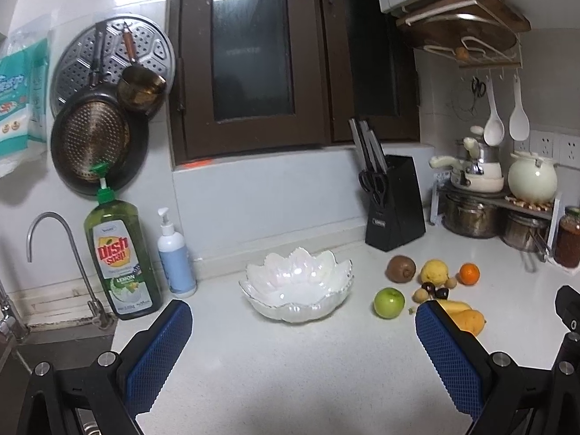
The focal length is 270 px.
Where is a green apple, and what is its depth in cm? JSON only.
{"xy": [388, 302], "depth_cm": 40.2}
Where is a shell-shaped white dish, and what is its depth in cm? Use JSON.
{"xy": [298, 288], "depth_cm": 51.7}
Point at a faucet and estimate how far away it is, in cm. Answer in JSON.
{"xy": [102, 320], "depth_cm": 40.9}
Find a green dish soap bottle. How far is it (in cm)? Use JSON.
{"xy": [112, 226], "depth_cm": 37.9}
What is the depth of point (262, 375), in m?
0.322
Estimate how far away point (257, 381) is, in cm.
31.3
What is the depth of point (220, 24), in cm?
49.0
